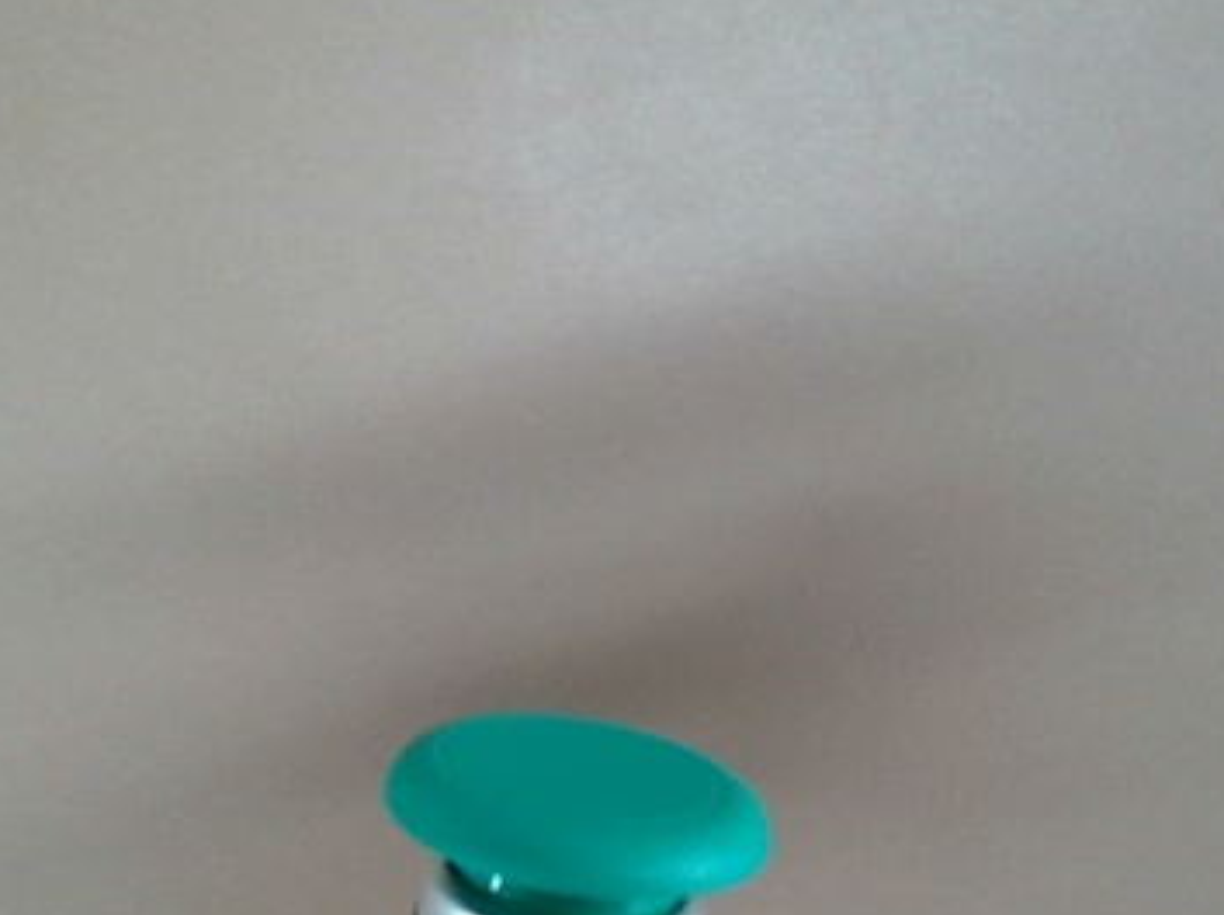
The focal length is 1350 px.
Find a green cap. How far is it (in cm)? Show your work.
Location: (580, 823)
Opposite edges: (385, 789), (759, 864)
Apparent size = sqrt((759 - 385)^2 + (864 - 789)^2) = 381 px
Physical size ≈ 3.9 cm
Depth = focal length * physical size / apparent size = 1350 * 3.9 / 381 = 13.8 cm
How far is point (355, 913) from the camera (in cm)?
41.6
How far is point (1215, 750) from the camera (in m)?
0.386
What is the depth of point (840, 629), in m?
0.384
